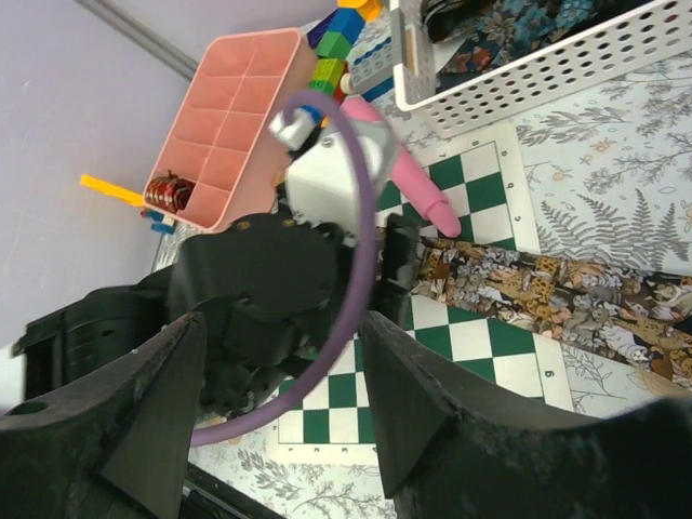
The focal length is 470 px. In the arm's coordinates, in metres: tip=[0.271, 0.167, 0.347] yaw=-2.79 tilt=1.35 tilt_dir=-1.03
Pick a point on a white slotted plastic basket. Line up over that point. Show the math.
White slotted plastic basket: pixel (666, 27)
Going straight down, the gripper lands at: (555, 409)
Error right in the image ~ 0.152 m
Error up in the image ~ 0.279 m
Image right, in the arm's axes = (cos(yaw), sin(yaw)) = (cos(-2.79), sin(-2.79)) = (-0.939, -0.344)
Image up, in the arm's axes = (-sin(yaw), cos(yaw)) = (0.344, -0.939)
Move = error right * image right + error up * image up = 0.152 * (-0.939, -0.344) + 0.279 * (0.344, -0.939) = (-0.047, -0.314) m
New position = tip + move = (0.271, 0.167) + (-0.047, -0.314) = (0.224, -0.147) m
Distance to move = sqrt((-0.047)**2 + (-0.314)**2) = 0.317 m
Lined up before moving (within 0.02 m)? 0.317 >= 0.02, so no
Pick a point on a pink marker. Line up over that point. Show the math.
Pink marker: pixel (412, 181)
Going straight down, the gripper lands at: (555, 409)
Error right in the image ~ -0.081 m
Error up in the image ~ 0.240 m
Image right, in the arm's axes = (cos(yaw), sin(yaw)) = (cos(-2.79), sin(-2.79)) = (-0.939, -0.344)
Image up, in the arm's axes = (-sin(yaw), cos(yaw)) = (0.344, -0.939)
Move = error right * image right + error up * image up = -0.081 * (-0.939, -0.344) + 0.240 * (0.344, -0.939) = (0.159, -0.197) m
New position = tip + move = (0.271, 0.167) + (0.159, -0.197) = (0.430, -0.030) m
Distance to move = sqrt(0.159**2 + (-0.197)**2) = 0.253 m
Lined up before moving (within 0.02 m)? 0.253 >= 0.02, so no
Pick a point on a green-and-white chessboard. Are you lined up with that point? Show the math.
Green-and-white chessboard: pixel (322, 433)
Going straight down, the gripper lands at: (555, 409)
Error right in the image ~ -0.237 m
Error up in the image ~ -0.008 m
Image right, in the arm's axes = (cos(yaw), sin(yaw)) = (cos(-2.79), sin(-2.79)) = (-0.939, -0.344)
Image up, in the arm's axes = (-sin(yaw), cos(yaw)) = (0.344, -0.939)
Move = error right * image right + error up * image up = -0.237 * (-0.939, -0.344) + (-0.008) * (0.344, -0.939) = (0.220, 0.089) m
New position = tip + move = (0.271, 0.167) + (0.220, 0.089) = (0.491, 0.256) m
Distance to move = sqrt(0.220**2 + 0.089**2) = 0.237 m
Lined up (within 0.02 m)? 0.237 >= 0.02, so no
